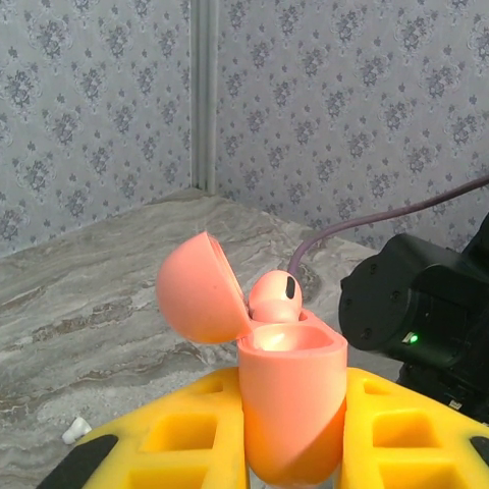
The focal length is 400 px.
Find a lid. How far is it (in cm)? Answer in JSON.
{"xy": [201, 297], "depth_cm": 6.8}
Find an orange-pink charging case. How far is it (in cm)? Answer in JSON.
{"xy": [291, 361], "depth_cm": 6.8}
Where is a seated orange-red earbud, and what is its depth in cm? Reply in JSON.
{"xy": [275, 295], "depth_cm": 10.2}
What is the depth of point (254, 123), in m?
0.848
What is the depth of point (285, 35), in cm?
74.5
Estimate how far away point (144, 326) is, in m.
0.492
